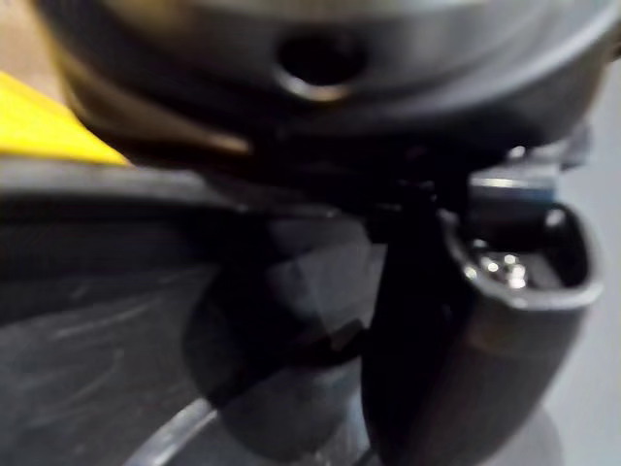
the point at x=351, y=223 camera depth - 8.6 centimeters
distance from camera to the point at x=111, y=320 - 5.8 centimeters
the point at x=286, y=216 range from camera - 7.2 centimeters
